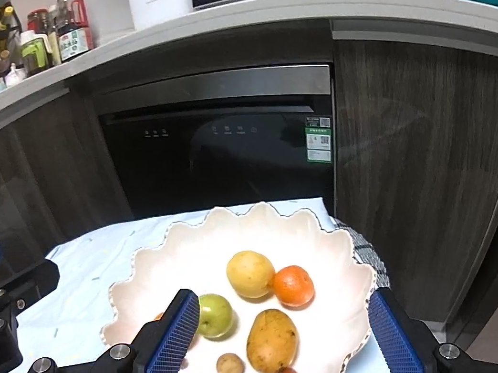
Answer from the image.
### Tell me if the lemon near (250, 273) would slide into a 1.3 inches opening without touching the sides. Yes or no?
no

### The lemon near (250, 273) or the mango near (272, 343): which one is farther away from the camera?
the lemon

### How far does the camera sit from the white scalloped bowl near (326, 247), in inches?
approximately 13.3 inches

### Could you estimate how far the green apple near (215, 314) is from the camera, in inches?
approximately 11.0 inches

